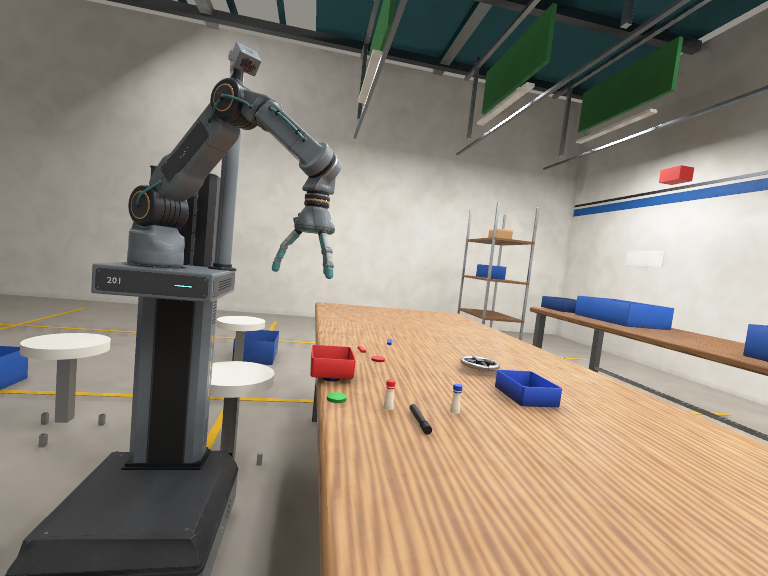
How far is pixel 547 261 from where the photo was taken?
23.159 ft

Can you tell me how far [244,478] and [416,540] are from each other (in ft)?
5.26

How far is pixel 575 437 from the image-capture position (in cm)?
77.0

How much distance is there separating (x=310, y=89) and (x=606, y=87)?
4270 millimetres

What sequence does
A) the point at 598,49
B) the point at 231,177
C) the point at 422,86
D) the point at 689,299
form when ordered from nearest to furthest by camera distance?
the point at 231,177, the point at 689,299, the point at 598,49, the point at 422,86

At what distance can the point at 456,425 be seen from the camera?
2.518ft

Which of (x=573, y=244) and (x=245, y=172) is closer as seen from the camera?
(x=245, y=172)

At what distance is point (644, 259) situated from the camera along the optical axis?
5.44 m

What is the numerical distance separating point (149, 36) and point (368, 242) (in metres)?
4.41

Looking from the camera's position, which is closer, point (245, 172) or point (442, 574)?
point (442, 574)

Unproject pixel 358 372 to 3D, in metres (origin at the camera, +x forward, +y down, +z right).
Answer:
(1.052, 0.236, -0.071)

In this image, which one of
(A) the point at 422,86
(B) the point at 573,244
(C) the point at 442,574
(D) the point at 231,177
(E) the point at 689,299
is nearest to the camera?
(C) the point at 442,574

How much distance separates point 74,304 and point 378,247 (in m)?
4.51

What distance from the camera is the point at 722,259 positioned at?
441.6 cm

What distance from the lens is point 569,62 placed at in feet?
18.80

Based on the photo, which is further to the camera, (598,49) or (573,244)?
(573,244)

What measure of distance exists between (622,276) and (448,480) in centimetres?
637.1

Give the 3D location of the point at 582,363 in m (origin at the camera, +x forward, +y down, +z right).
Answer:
(4.960, 0.994, 2.613)

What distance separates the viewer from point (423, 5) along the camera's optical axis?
4807 millimetres

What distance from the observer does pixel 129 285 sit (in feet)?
3.31

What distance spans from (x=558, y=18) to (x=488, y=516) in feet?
18.77

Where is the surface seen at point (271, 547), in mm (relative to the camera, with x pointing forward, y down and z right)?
(1369, 943, -409)

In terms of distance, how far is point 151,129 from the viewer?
222.87 inches
